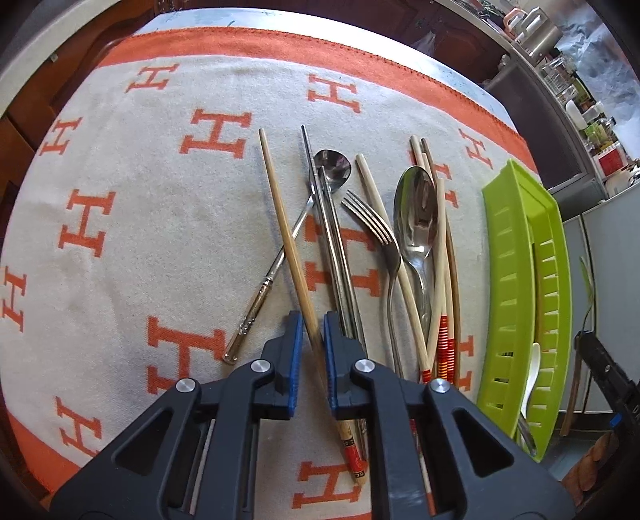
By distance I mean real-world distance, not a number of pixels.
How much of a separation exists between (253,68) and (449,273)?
237mm

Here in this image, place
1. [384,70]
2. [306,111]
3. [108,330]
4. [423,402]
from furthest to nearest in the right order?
1. [384,70]
2. [306,111]
3. [108,330]
4. [423,402]

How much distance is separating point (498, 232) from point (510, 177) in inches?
2.01

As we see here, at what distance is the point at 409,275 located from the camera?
15.2 cm

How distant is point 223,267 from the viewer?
0.418ft

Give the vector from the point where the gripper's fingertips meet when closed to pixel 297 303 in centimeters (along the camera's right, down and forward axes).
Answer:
(-0.9, -0.6, 0.1)

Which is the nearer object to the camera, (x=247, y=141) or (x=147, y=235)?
(x=147, y=235)

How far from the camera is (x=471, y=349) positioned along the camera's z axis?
0.150m

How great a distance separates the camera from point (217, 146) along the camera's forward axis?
5.72 inches

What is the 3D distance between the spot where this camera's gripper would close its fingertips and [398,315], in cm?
5.5

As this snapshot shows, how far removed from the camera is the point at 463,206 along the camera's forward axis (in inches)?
7.28

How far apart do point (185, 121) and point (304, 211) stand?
11.4 cm

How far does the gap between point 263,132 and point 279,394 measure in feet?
0.511

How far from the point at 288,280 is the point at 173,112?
0.154m

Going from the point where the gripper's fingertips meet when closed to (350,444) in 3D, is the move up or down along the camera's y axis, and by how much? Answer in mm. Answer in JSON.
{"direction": "down", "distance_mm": 79}

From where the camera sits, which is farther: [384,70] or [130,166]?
[384,70]

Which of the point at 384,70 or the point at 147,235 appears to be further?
the point at 384,70

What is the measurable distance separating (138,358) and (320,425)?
0.358ft

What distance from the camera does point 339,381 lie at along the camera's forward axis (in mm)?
76

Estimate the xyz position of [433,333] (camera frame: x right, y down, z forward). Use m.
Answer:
(0.076, 0.053, 0.138)

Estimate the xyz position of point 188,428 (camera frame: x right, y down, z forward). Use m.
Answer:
(-0.035, 0.050, 0.050)

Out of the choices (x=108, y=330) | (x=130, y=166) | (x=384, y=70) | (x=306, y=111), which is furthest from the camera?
(x=384, y=70)

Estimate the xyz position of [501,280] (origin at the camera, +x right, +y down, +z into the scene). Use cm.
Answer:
(15.5, 2.4, 15.9)

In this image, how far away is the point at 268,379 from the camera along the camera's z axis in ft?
0.249

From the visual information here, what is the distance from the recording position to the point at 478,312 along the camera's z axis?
16.0 cm

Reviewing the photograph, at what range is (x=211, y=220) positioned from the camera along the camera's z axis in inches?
5.21

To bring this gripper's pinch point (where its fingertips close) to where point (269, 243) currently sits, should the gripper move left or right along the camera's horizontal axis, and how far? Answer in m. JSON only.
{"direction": "left", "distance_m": 0.024}
